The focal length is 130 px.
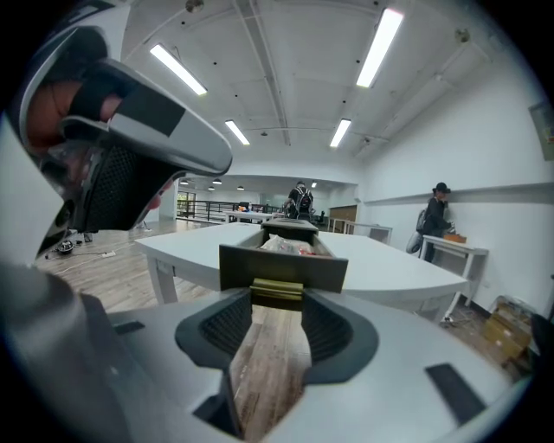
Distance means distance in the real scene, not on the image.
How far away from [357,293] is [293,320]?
1.03 metres

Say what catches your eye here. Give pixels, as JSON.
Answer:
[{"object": "open drawer", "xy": [282, 262]}]

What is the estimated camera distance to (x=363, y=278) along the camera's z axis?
192 millimetres

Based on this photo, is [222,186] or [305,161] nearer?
[305,161]

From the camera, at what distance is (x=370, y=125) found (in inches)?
93.24

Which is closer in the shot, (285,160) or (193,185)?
(285,160)

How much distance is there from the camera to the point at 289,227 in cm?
25.0

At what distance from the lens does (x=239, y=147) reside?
14.870ft

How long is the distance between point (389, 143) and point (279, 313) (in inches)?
165.98

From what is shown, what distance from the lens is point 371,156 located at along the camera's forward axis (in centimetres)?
332.6

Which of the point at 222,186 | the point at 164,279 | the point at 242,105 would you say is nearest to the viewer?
the point at 164,279

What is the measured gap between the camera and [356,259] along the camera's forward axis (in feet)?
0.96

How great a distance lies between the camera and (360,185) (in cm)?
406.9

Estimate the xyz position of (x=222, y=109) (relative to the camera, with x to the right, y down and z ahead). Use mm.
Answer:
(-1531, -3129, 2703)

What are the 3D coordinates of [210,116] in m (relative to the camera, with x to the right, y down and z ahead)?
(-1.992, -3.191, 2.942)

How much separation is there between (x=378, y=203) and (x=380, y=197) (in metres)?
0.24

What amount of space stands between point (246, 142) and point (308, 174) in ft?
7.58

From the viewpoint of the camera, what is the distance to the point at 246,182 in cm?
551.6
